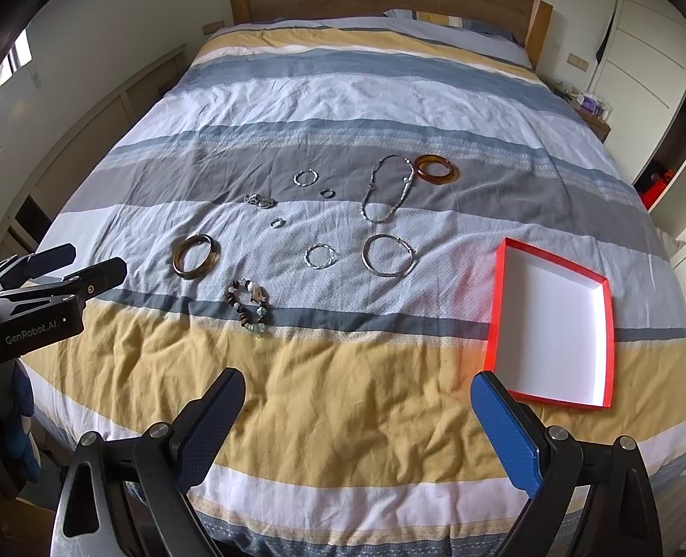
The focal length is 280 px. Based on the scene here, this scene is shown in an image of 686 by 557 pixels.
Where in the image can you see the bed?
[351, 378]

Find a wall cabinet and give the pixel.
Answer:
(134, 106)

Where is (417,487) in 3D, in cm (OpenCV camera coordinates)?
(7.6, 22.0, 23.3)

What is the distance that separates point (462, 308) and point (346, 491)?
257 mm

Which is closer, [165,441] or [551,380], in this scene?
[165,441]

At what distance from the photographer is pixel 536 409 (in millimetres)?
261

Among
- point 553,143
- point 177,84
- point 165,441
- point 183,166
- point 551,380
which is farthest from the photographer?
point 177,84

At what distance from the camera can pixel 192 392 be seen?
0.285m

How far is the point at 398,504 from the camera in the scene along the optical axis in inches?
8.80

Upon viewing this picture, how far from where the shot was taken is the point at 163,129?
0.618 meters

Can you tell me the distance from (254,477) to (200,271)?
0.279 m

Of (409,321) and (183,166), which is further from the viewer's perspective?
(183,166)

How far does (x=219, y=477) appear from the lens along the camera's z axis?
0.777 ft

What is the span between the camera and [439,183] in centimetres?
44.9

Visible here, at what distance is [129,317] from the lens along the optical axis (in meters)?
0.339

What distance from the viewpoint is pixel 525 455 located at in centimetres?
6.0

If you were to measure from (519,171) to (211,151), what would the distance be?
0.636 m

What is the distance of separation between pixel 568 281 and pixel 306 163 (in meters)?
0.485

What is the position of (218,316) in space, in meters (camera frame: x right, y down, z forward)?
(-0.158, 0.046, 0.335)
